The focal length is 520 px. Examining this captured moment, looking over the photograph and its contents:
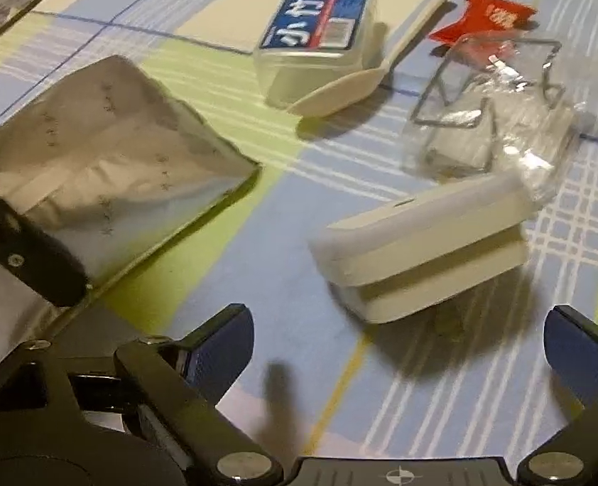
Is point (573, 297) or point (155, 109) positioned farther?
point (155, 109)

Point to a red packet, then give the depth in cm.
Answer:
(488, 13), 27.1 cm

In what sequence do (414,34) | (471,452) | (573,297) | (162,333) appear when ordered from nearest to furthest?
(471,452) → (573,297) → (162,333) → (414,34)

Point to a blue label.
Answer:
[319, 35]

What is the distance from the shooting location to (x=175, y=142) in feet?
0.707

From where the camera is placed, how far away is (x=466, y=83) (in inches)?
9.56

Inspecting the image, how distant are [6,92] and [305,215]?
0.876 ft

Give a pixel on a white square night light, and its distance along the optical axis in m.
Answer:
(425, 244), 0.132 m

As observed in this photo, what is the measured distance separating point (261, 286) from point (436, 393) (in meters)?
0.079

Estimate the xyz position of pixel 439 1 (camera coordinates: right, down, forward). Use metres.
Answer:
(0.087, -0.154, 0.307)

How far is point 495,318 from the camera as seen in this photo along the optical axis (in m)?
0.184

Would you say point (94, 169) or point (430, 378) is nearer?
point (430, 378)

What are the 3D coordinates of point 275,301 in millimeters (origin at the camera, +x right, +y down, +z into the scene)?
(-9, 22, 204)

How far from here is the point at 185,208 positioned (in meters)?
0.222

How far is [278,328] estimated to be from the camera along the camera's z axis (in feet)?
0.645

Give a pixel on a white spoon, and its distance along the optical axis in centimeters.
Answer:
[373,77], 25.5 centimeters

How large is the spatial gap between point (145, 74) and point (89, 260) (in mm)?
80

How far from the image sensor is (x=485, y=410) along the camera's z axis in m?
0.163

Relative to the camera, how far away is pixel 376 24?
313 millimetres

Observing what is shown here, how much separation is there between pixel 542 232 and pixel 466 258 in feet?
0.267

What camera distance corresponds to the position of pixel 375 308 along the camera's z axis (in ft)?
0.441
